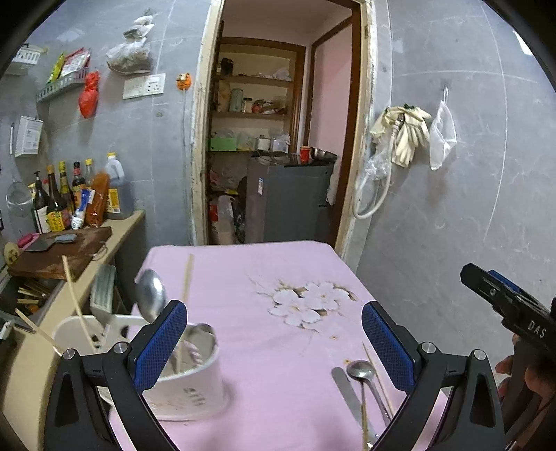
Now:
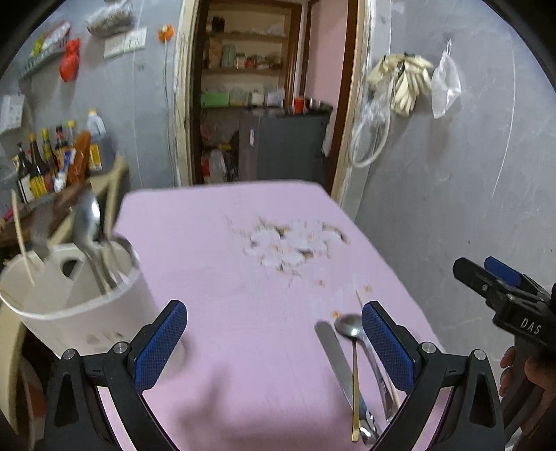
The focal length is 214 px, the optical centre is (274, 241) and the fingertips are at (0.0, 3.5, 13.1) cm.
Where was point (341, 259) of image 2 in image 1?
[350, 314]
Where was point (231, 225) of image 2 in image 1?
[255, 286]
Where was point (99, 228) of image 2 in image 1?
[162, 304]
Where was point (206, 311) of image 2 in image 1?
[238, 362]
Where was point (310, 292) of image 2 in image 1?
[326, 344]
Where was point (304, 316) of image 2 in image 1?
[322, 364]
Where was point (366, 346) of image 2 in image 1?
[371, 384]
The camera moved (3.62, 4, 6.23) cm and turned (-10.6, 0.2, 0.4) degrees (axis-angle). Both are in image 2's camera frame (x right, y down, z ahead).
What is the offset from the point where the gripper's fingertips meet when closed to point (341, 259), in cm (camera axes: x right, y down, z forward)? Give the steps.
In image 1: (350, 314)
Lens distortion: too large to triangulate
Depth ≈ 32.9 cm
Right of the camera ≈ 10.6 cm
Down from the camera ≈ 2.8 cm
Offset = (right, down, depth) − fingertips = (10.6, 2.8, 32.9) − (0.0, 3.5, 13.1) = (10.6, -0.7, 19.8) cm
Would closing now pinch that exact spot? no
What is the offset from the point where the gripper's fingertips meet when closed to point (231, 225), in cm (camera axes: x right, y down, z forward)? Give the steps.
In image 1: (255, 286)
Lens distortion: small
Corrected for the turn = (255, 286) rotated by (10.6, -0.2, -0.4) degrees = (255, 246)
Shift in x = 255 − 231 = 24 px
Pixels from centre = 255 − 274 = -19 px
Depth = (focal length × move right − pixels from centre × move ahead) ÷ shift = (214 × 3.62 − (-19) × 6.23) ÷ 24 = (774.68 − (-118.37)) ÷ 24 = 893.05 ÷ 24 = 37.2 cm
Right of the camera = (x − centre x) × depth ÷ focal length = (231 − 274) × 37.2 ÷ 214 = -7.5 cm
Down from the camera = (y − centre y) × depth ÷ focal length = (225 − 241) × 37.2 ÷ 214 = -2.8 cm
Offset = (right, down, depth) − fingertips = (-7.5, -2.8, 37.2) − (0.0, 3.5, 13.1) = (-7.5, -6.3, 24.1) cm
Would closing now pinch that exact spot? no
